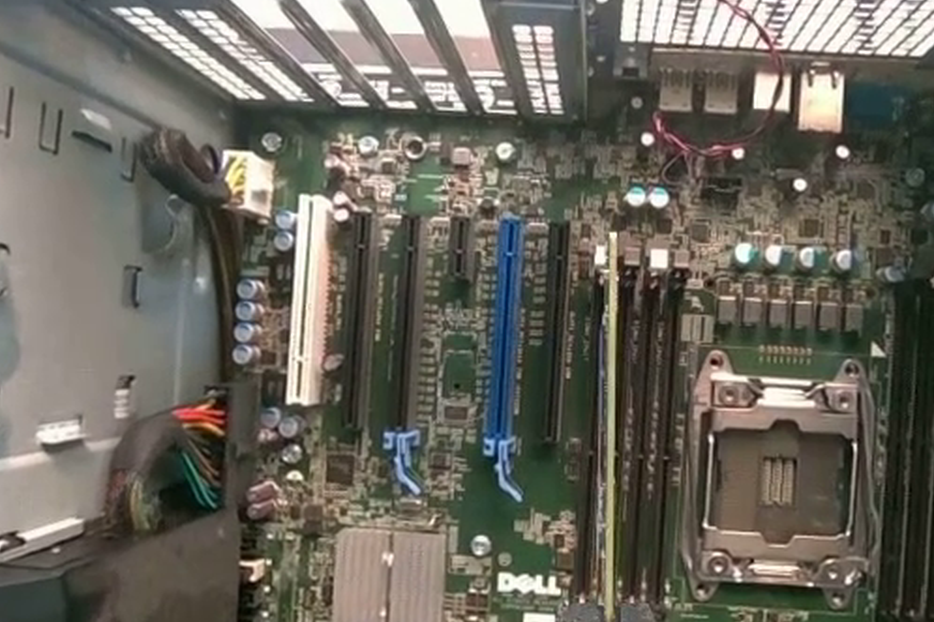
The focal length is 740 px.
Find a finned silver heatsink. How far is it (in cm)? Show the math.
Location: (389, 583)
Edges: (332, 579), (442, 585)
Span in pixels = √((442 - 332)² + (585 - 579)²) = 110 px
Physical span ≈ 4.5 cm
Distance from the camera = focal length · physical span / span in pixels = 740 · 4.5 / 110 = 30.3 cm
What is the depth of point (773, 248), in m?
0.300
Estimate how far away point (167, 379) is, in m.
0.280
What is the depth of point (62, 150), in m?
0.219
